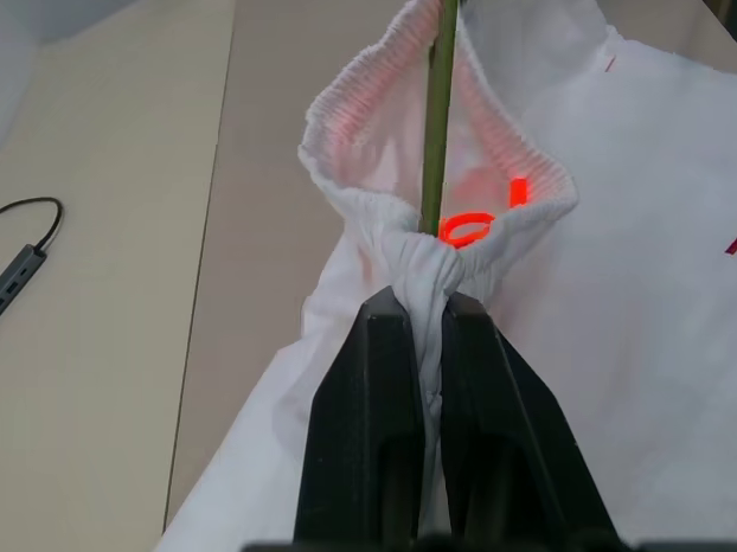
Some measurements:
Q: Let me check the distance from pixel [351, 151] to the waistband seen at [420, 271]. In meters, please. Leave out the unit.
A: 0.062
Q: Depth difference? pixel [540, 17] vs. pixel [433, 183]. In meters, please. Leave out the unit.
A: 0.198
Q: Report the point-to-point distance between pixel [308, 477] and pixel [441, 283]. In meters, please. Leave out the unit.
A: 0.038
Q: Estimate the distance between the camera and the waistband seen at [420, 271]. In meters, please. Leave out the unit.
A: 0.081
